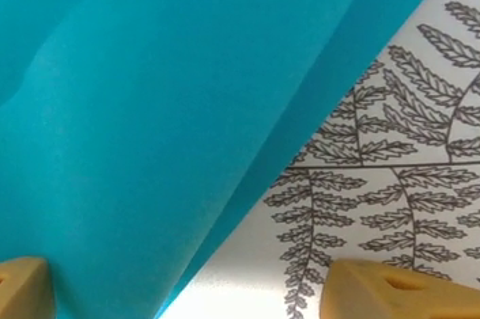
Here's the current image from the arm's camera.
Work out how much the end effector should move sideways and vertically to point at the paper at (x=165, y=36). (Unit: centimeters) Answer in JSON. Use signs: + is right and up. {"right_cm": -0.4, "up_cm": 4.5}
